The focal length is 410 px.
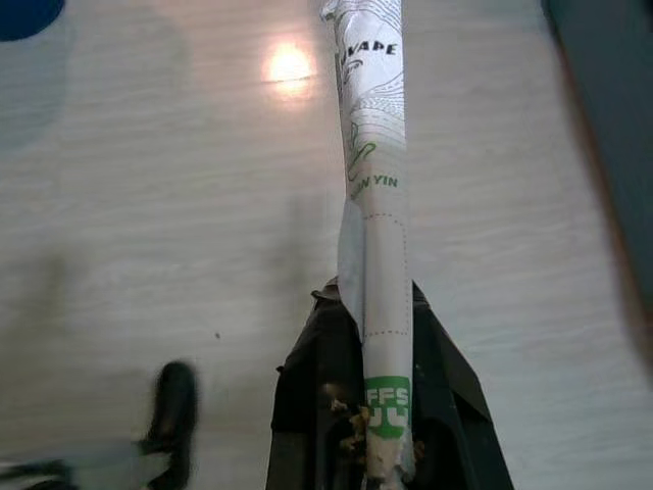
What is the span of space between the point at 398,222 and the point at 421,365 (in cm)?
2.4

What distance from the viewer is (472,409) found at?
6.4 cm

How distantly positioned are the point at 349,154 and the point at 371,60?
2.6 centimetres

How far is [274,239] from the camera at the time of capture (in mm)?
683

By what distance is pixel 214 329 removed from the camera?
648 mm

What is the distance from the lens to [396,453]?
0.197ft

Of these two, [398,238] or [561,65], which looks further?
[561,65]

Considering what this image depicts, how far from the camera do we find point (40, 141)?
0.814 metres

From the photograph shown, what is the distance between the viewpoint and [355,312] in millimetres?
69

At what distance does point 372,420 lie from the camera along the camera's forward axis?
0.202ft

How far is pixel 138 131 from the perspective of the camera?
0.799 metres

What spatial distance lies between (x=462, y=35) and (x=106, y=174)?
753 mm

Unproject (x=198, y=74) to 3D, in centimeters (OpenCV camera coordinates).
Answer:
(-25.6, -33.1, 81.8)

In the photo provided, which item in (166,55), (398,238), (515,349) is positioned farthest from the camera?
(166,55)

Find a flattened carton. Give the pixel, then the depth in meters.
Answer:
[374,194], 0.075 meters

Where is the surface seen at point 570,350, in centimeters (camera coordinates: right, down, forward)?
(37.0, 16.7, 62.6)

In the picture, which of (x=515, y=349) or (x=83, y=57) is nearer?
(x=515, y=349)

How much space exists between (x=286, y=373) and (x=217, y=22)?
935mm
